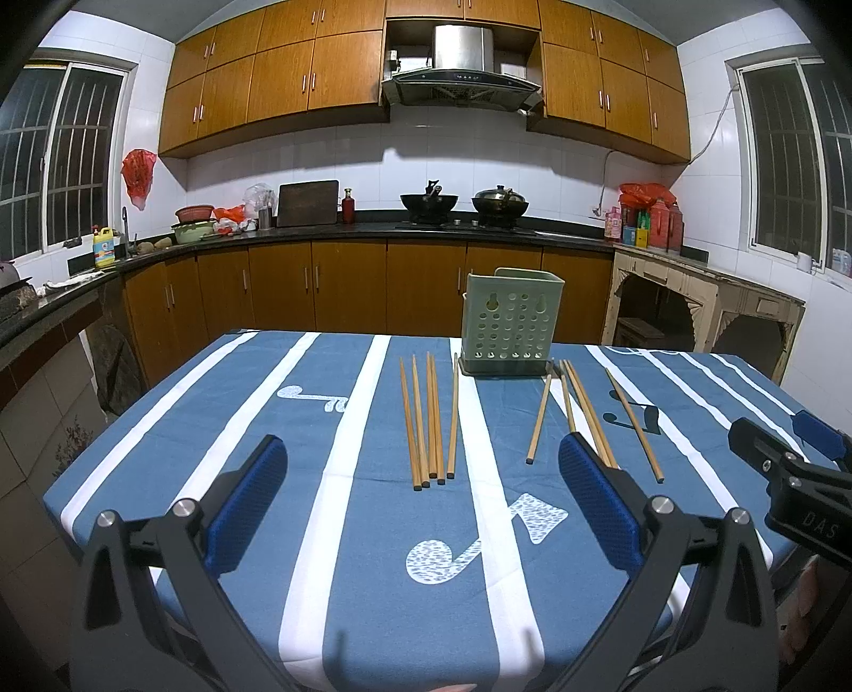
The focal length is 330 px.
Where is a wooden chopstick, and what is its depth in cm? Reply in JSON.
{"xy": [640, 433], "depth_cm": 32.7}
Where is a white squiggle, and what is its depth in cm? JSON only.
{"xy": [430, 563], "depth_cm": 19.7}
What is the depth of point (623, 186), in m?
1.81
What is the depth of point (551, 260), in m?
1.53
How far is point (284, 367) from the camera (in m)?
0.47
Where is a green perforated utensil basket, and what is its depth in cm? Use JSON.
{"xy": [510, 313], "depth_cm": 43.3}
